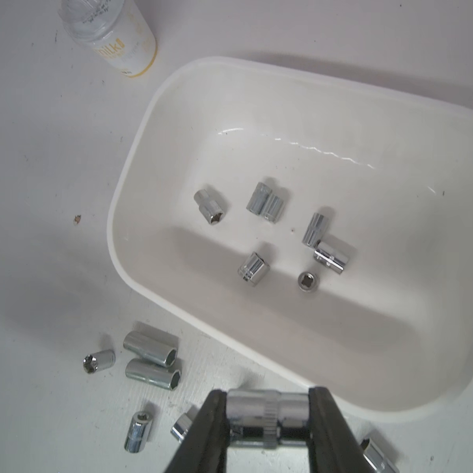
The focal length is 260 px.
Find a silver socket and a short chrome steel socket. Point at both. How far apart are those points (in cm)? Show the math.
Silver socket: pixel (151, 350), depth ≈ 23.2 cm
Short chrome steel socket: pixel (209, 207), depth ≈ 23.0 cm
Offset across the image ≈ 12.7 cm
Depth offset = 23.2 - 23.0 = 0.2 cm
Total distance = √(offset across the image² + depth offset²) = √(12.7² + 0.2²) = 12.7 cm
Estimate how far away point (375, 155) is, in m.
0.198
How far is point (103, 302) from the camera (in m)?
0.263
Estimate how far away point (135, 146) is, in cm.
20.1
